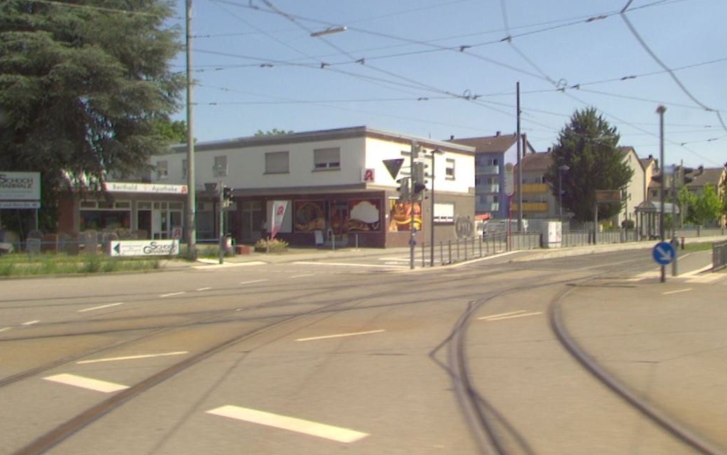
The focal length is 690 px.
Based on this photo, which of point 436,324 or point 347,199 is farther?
point 347,199

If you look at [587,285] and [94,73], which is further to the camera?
[94,73]

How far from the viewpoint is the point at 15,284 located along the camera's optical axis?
19939 mm

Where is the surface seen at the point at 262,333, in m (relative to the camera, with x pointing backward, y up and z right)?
(-9.99, -1.44, -1.40)

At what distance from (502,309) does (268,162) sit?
35016 millimetres

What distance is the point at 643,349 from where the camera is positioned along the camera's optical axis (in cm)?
829

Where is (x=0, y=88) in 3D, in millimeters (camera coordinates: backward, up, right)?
(-30247, 5556, -14930)

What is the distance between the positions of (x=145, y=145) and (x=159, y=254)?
688 centimetres

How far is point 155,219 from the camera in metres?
48.9

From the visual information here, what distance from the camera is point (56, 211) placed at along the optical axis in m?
36.2

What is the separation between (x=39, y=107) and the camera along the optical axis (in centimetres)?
3529

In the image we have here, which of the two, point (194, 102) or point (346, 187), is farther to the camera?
point (346, 187)

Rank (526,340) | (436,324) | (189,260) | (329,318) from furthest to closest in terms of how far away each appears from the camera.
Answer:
(189,260)
(329,318)
(436,324)
(526,340)

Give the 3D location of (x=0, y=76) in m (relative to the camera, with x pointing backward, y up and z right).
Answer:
(-33.04, 6.60, -16.31)

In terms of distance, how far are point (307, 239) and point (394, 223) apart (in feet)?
21.1

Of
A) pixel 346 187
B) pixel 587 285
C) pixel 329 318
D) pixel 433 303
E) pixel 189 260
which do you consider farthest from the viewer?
pixel 346 187

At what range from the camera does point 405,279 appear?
67.6 ft

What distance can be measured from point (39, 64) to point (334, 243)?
54.8 ft

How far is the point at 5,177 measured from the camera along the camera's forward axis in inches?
1316

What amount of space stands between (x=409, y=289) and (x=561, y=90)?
8383 mm

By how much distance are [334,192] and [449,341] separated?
115ft

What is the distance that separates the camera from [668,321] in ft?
35.9

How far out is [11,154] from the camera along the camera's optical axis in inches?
1374
